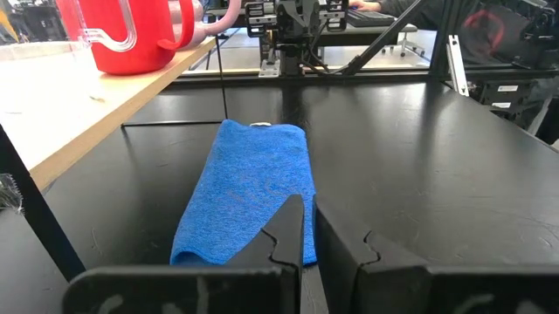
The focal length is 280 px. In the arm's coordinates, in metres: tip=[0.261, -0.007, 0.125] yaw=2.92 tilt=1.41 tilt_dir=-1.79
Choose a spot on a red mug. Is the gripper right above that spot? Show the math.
Red mug: at (117, 40)
Going straight down, the gripper lands: below the picture
Offset right in the picture ≈ -0.111 m
Offset up in the picture ≈ 0.100 m
Picture right, in the arm's axes = (cos(yaw), sin(yaw)) = (cos(2.92), sin(2.92)) = (-0.976, 0.220)
Picture up, in the arm's axes = (-sin(yaw), cos(yaw)) = (-0.220, -0.976)
Move = offset right × picture right + offset up × picture up = -0.111 × (-0.976, 0.220) + 0.100 × (-0.220, -0.976) = (0.086, -0.122) m
Target = tip + move = (0.261, -0.007) + (0.086, -0.122) = (0.347, -0.129) m
Length of the move = √(0.086² + (-0.122)²) = 0.149 m
Lined up (within 0.02 m)? 0.149 ≥ 0.02, so no
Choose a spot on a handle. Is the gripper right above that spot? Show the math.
Handle: at (166, 44)
Going straight down, the gripper lands: below the picture
Offset right in the picture ≈ -0.113 m
Offset up in the picture ≈ 0.184 m
Picture right, in the arm's axes = (cos(yaw), sin(yaw)) = (cos(2.92), sin(2.92)) = (-0.976, 0.220)
Picture up, in the arm's axes = (-sin(yaw), cos(yaw)) = (-0.220, -0.976)
Move = offset right × picture right + offset up × picture up = -0.113 × (-0.976, 0.220) + 0.184 × (-0.220, -0.976) = (0.070, -0.204) m
Target = tip + move = (0.261, -0.007) + (0.070, -0.204) = (0.331, -0.211) m
Length of the move = √(0.070² + (-0.204)²) = 0.216 m
Lined up (within 0.02 m)? 0.216 ≥ 0.02, so no
